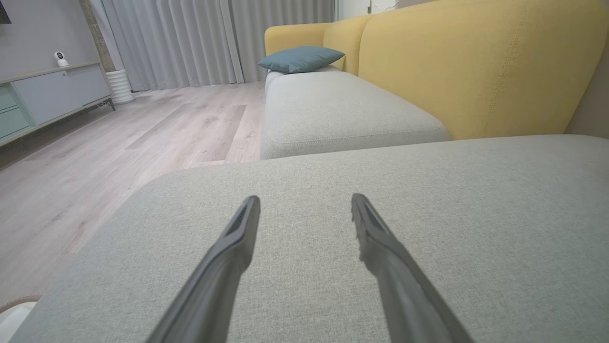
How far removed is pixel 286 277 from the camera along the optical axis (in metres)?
0.232

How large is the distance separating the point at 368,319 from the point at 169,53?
4.093 metres

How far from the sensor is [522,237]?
24.8 cm

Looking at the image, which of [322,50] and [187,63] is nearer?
[322,50]

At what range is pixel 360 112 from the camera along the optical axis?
71.8 centimetres

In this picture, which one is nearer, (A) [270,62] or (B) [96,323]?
(B) [96,323]

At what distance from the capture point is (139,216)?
342 millimetres

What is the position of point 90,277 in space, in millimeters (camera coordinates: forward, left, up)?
(257, 248, -110)

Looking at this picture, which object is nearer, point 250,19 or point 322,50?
point 322,50

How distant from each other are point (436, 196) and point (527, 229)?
0.102m

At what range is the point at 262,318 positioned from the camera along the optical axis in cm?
20.2

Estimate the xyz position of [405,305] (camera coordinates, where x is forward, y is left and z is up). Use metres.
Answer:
(0.060, -0.027, -0.032)

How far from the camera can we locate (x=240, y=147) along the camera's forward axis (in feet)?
4.713

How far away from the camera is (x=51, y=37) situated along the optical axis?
2058 millimetres

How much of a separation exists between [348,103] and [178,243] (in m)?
0.680

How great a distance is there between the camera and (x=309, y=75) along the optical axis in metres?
1.365

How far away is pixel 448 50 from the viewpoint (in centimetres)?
70.0

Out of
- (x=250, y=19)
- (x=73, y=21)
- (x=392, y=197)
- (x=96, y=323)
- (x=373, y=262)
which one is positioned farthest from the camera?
(x=250, y=19)

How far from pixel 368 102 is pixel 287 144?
1.160 ft

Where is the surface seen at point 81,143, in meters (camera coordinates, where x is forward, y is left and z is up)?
(1.685, 1.688, 0.287)

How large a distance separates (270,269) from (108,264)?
0.202m

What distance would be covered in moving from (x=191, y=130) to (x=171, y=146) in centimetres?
30.9

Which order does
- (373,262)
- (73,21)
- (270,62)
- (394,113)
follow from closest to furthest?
1. (373,262)
2. (394,113)
3. (270,62)
4. (73,21)
